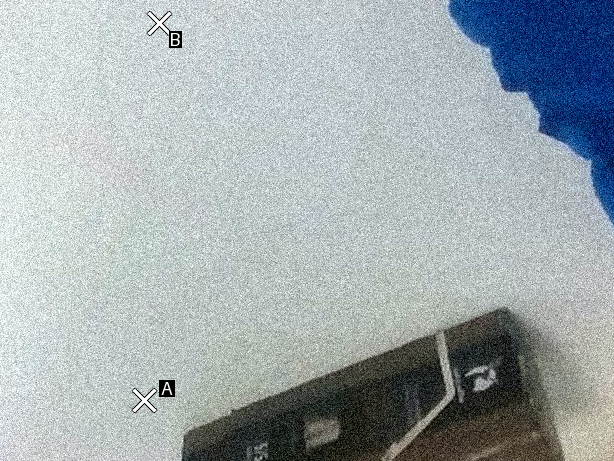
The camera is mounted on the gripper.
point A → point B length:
8.6 in
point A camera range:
19.9 in
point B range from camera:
14.7 in
